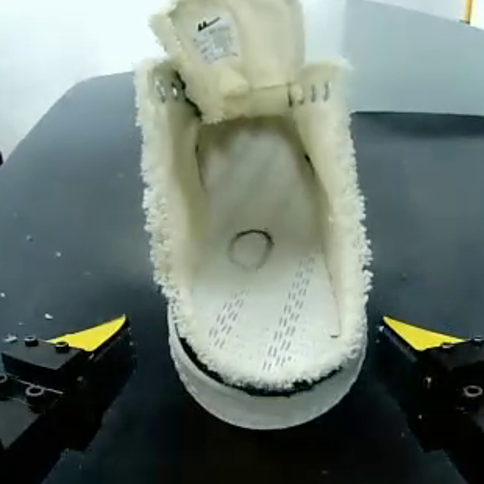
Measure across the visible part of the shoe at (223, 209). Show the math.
Actual size ≈ 7.6 cm
Opposite edges: (148, 221), (357, 188)
Apparent size = √((357 − 148)² + (221 − 188)²) = 212 px
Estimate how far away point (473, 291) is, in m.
0.15
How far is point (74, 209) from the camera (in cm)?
20.9
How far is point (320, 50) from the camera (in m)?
0.39
